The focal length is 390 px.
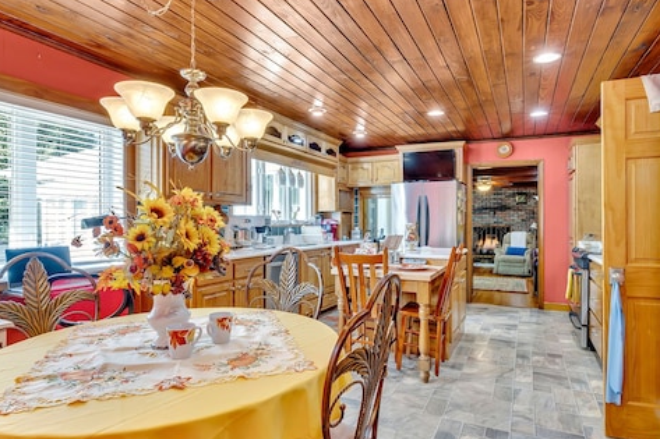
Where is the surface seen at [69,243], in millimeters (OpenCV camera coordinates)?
(-1877, 178, 2971)

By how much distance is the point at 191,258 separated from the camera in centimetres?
141

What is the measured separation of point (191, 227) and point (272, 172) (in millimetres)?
3742

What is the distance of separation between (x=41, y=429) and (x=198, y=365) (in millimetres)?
417

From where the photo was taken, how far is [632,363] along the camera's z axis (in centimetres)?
199

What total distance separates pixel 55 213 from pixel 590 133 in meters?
5.92

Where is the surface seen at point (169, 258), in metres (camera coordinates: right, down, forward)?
(-0.55, 0.14, 1.38)

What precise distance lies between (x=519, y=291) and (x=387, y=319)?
610cm

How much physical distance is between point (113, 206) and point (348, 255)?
198 cm

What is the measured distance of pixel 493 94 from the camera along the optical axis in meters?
3.65

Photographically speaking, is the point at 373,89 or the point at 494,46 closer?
the point at 494,46

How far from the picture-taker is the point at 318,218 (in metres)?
5.93

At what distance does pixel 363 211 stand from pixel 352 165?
801mm

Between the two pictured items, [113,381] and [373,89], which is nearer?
[113,381]

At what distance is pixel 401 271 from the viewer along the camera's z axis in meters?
3.01

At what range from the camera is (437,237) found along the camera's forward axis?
5325 mm

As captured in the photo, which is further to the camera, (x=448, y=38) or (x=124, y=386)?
(x=448, y=38)

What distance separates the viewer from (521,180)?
9592 mm

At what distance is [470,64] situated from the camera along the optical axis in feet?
9.84

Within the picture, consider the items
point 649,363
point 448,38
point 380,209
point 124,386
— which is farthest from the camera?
point 380,209

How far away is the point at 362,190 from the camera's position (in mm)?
6593

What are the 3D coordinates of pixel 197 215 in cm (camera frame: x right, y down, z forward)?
(-47, -1, 144)

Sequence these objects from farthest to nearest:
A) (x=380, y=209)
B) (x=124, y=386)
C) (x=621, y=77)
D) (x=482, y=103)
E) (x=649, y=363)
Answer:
(x=380, y=209) → (x=482, y=103) → (x=621, y=77) → (x=649, y=363) → (x=124, y=386)
